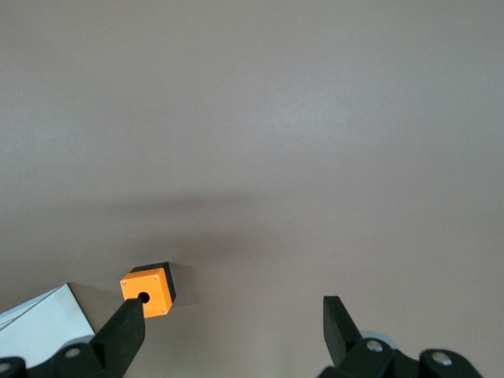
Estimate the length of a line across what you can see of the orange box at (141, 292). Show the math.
Physical size: about 8.9 cm
Opposite edges: (123, 296), (173, 286)
Size in pixels = sqrt((173 - 123)^2 + (296 - 286)^2) = 51 px
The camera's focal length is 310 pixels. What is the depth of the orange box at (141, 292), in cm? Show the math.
Depth = focal length * physical size / size in pixels = 310 * 8.9 / 51 = 54.1 cm
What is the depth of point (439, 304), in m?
0.600
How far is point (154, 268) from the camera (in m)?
0.574
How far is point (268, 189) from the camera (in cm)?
57.4
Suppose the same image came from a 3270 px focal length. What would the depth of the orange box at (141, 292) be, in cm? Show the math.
Depth = focal length * physical size / size in pixels = 3270 * 8.9 / 51 = 570.6 cm
